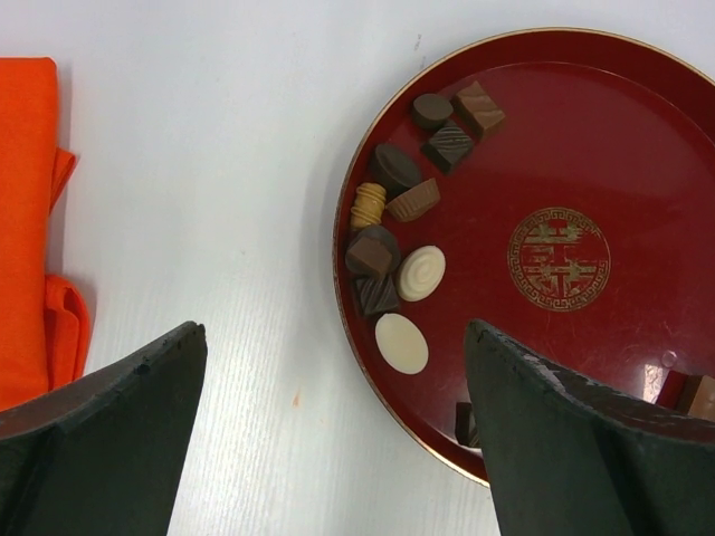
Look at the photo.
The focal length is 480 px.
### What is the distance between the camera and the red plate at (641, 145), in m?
0.34 meters.

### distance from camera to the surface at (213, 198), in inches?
13 inches.

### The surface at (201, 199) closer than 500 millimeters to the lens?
Yes.

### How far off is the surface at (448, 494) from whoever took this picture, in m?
0.31 meters.

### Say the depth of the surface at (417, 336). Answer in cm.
30 centimeters.

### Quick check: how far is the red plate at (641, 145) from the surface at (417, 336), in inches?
8 inches.

